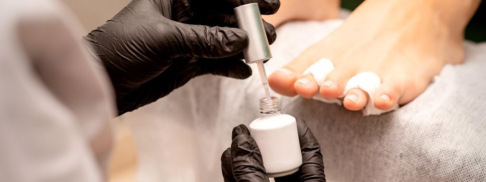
> Is pixel (332, 133) nearer the camera than the nail polish bottle, or is it the reverse?
A) pixel (332, 133) B) the nail polish bottle
B
> Find the distance between pixel (15, 15) and the camera.
A) 30 cm B) 49 cm
A
> Report the depth value at pixel (141, 93).
A) 12 cm B) 26 cm C) 56 cm
C
